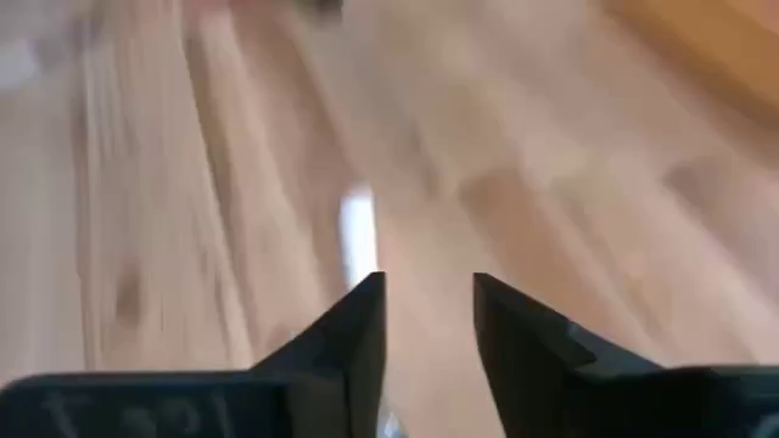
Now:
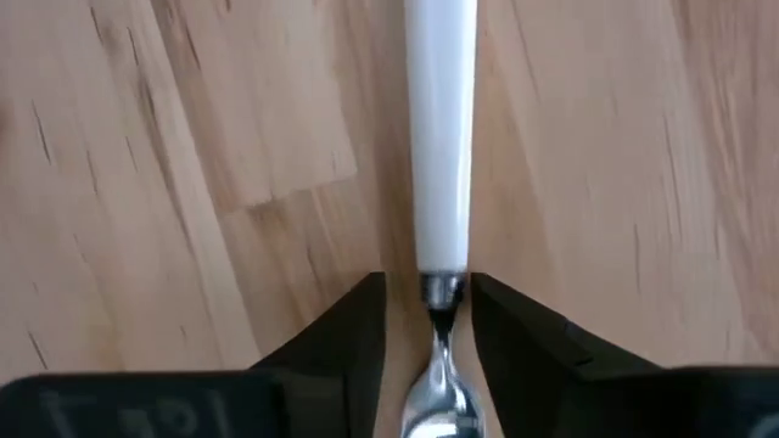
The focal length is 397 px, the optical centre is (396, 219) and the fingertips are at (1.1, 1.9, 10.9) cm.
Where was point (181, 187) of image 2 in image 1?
[233, 340]
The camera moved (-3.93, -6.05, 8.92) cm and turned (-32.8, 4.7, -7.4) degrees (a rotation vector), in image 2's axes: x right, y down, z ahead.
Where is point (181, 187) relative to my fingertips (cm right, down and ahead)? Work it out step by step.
In image 1: (233, 340)
Lens distortion: small
With the camera's turn undone = (233, 340) rotated by (32.8, -4.7, 7.4) degrees = (192, 81)
Parallax in y = 81 - 187 = -106 px
Pixels from centre = 81 - 219 = -138 px
Depth = (focal length * move down - pixels from centre * move ahead) / parallax = (397 * (-6.05) - (-138) * 8.92) / (-106) = (-2401.85 - (-1230.96)) / (-106) = -1170.89 / (-106) = 11.0 cm
Right of the camera = (x - centre x) * depth / focal length = (181 - 396) * 11.0 / 397 = -6.0 cm
Down from the camera = (y - centre y) * depth / focal length = (187 - 219) * 11.0 / 397 = -0.9 cm
From the fingertips = (right, down, depth) - fingertips = (-6.0, -0.9, 11.0) - (1.1, 1.9, 10.9) = (-7.1, -2.8, 0.1) cm
Would closing now pinch that exact spot? no
